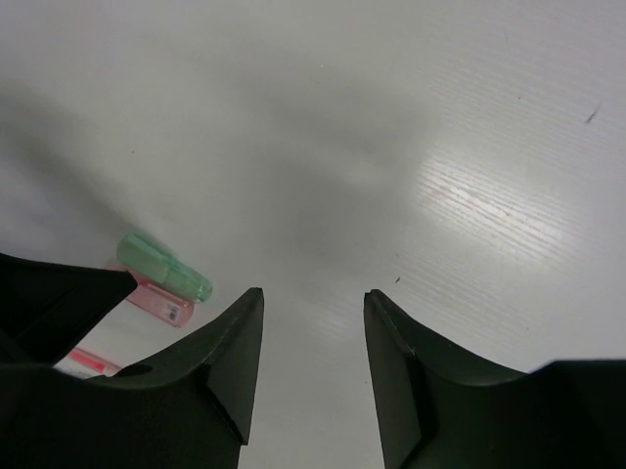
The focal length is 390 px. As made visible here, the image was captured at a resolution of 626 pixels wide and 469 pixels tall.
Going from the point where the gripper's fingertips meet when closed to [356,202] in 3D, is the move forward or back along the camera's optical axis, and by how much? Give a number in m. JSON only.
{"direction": "forward", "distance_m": 0.133}

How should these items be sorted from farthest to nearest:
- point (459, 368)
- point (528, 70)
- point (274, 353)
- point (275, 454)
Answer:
1. point (275, 454)
2. point (274, 353)
3. point (528, 70)
4. point (459, 368)

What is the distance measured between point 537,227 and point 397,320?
20.5 cm

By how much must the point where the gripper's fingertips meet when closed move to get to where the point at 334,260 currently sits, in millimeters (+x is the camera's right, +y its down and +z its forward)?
(13, -5, 145)

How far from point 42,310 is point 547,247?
0.315 m

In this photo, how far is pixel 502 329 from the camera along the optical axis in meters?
0.281

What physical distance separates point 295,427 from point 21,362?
21.6 centimetres

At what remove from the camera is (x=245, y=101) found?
282mm

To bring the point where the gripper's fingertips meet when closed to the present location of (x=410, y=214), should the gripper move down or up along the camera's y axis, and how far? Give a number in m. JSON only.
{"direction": "up", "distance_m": 0.039}

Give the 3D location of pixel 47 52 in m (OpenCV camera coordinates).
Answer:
(-0.217, -0.149, 0.303)

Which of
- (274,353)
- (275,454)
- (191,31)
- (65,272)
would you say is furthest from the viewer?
(275,454)

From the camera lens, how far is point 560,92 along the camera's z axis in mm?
244

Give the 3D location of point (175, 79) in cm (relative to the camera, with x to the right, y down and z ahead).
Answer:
(-10.9, -12.1, 28.9)

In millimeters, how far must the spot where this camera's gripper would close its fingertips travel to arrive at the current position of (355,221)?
143

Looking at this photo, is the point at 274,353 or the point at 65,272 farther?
the point at 274,353

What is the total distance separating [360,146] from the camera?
27.3cm

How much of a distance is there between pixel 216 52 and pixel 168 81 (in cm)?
4.4

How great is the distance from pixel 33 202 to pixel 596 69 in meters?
0.441

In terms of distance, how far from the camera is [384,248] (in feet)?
0.934

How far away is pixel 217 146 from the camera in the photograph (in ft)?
0.960

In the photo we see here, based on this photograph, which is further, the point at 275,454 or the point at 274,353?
the point at 275,454

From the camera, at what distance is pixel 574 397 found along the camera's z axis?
0.111 feet

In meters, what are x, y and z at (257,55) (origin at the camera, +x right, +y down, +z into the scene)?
(-0.045, -0.132, 0.274)

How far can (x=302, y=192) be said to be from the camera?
0.944ft

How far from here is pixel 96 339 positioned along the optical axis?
35.0 centimetres

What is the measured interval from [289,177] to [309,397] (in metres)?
0.182

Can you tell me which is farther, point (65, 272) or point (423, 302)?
point (423, 302)
